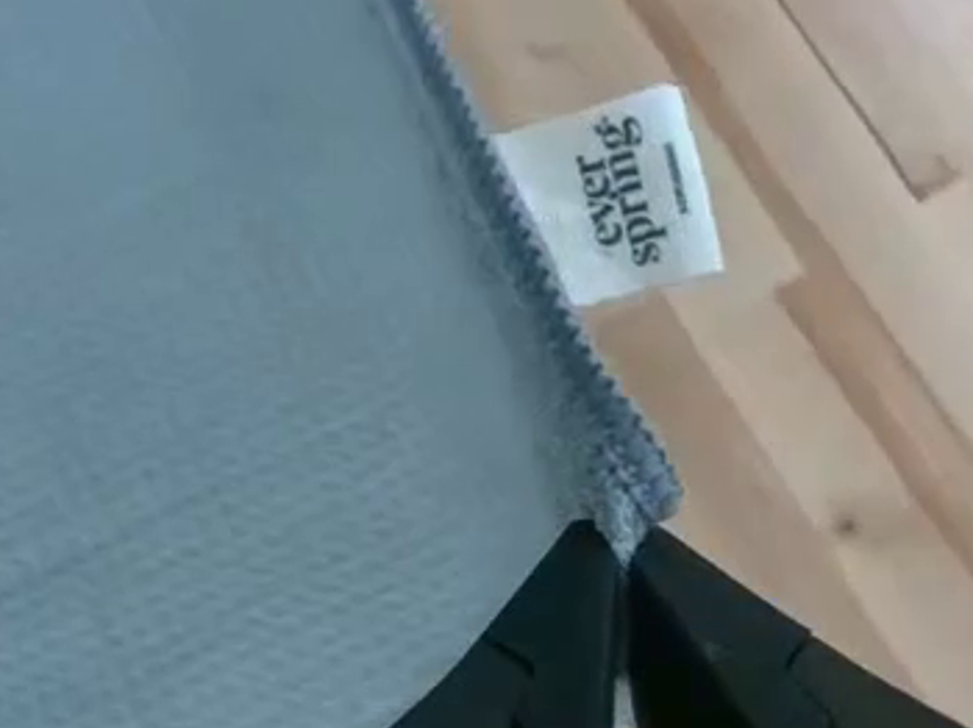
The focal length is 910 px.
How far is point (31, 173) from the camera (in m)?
0.280
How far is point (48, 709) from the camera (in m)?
0.257
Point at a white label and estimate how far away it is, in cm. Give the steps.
Location: (612, 187)
Edge pixels: (586, 109), (635, 292)
Apparent span = √((635 - 586)² + (292 - 109)²) = 189 px
Real span ≈ 6.3 cm
Depth = focal length × real span / apparent span = 910 × 6.3 / 189 = 30.3 cm
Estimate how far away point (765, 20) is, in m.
0.299
